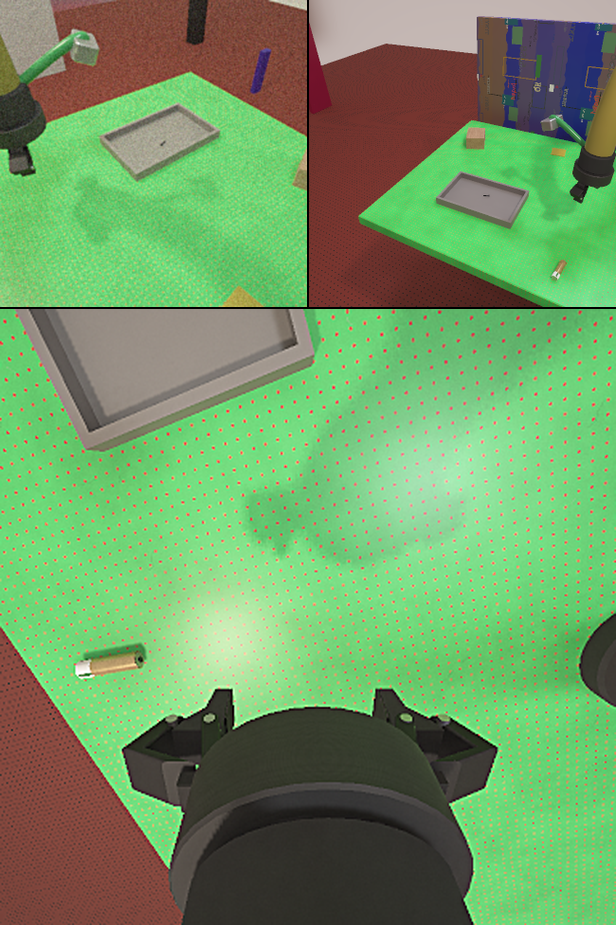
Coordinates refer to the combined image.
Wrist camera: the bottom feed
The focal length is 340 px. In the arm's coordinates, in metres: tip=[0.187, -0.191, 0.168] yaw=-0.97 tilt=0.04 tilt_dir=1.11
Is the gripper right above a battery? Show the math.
Battery: pixel (109, 664)
Spot straight below the gripper: (298, 617)
Offset right in the picture ≈ -0.146 m
Offset up in the picture ≈ -0.034 m
Picture right, in the arm's axes = (cos(yaw), sin(yaw)) = (cos(-0.97), sin(-0.97)) = (0.565, -0.825)
Picture up, in the arm's axes = (-sin(yaw), cos(yaw)) = (0.825, 0.565)
Move = offset right · picture right + offset up · picture up = -0.146 · (0.565, -0.825) + (-0.034) · (0.825, 0.565) = (-0.111, 0.101) m
New position = tip + move = (0.187, -0.191) + (-0.111, 0.101) = (0.076, -0.090) m
Length of the move = √((-0.111)² + 0.101²) = 0.150 m
Lined up (within 0.02 m)? 0.150 ≥ 0.02, so no
